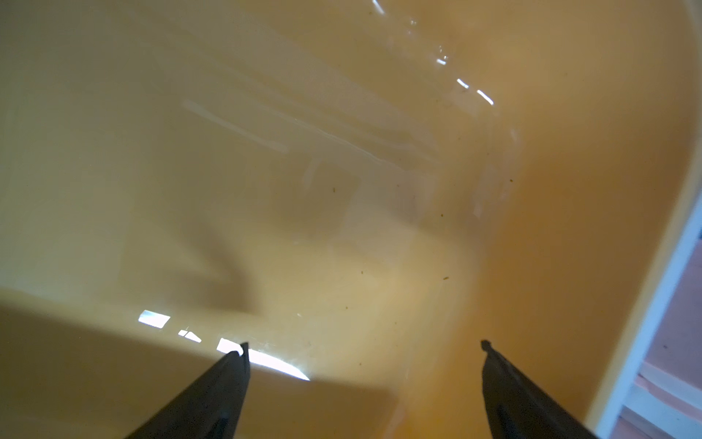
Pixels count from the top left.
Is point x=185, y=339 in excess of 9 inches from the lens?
No
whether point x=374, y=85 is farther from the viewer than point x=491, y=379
Yes
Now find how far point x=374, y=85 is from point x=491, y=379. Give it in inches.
Approximately 4.8 inches
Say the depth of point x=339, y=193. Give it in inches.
Approximately 4.6 inches
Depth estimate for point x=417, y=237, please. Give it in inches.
Approximately 5.2 inches
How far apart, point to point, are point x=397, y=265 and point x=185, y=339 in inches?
Approximately 4.1 inches
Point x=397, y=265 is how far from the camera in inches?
Approximately 5.1 inches
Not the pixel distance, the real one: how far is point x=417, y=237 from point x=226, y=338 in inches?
Approximately 4.1 inches
